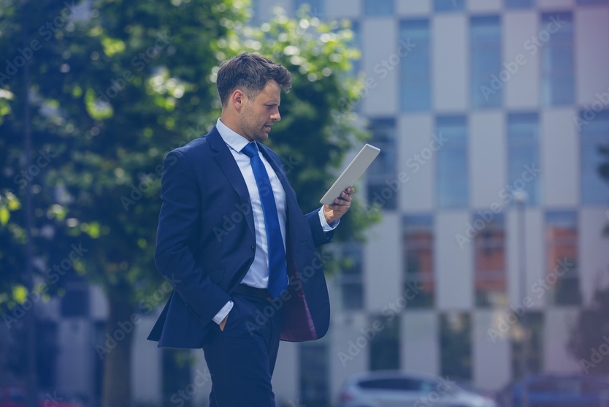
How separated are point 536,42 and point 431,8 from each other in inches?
158

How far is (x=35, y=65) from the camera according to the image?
1601cm

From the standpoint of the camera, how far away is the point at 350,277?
118 feet

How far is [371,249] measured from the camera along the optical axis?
118 ft

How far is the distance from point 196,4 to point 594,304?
2167 cm

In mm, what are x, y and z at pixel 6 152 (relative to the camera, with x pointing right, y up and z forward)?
(-4628, 794, 15450)

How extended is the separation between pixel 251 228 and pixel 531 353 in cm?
3251

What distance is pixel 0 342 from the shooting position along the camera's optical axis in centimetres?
3709

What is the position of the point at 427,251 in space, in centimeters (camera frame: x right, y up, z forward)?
(445, -174, 3575)

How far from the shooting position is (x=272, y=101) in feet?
12.6

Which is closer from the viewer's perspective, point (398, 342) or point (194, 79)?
point (194, 79)

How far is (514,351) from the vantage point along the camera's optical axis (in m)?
35.0

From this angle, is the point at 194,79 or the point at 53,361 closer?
the point at 194,79

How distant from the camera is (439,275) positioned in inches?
1398

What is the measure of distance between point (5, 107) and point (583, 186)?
26.3 metres

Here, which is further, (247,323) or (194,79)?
(194,79)

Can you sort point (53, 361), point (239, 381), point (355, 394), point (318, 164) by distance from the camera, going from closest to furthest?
point (239, 381), point (318, 164), point (355, 394), point (53, 361)

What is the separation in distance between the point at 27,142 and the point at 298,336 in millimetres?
11498

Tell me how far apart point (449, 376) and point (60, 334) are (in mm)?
14586

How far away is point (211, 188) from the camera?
12.3ft

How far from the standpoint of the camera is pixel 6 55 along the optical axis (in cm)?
1557

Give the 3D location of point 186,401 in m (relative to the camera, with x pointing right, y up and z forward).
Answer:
(-4.20, -7.04, 35.38)

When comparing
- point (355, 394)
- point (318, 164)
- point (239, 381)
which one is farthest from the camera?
point (355, 394)
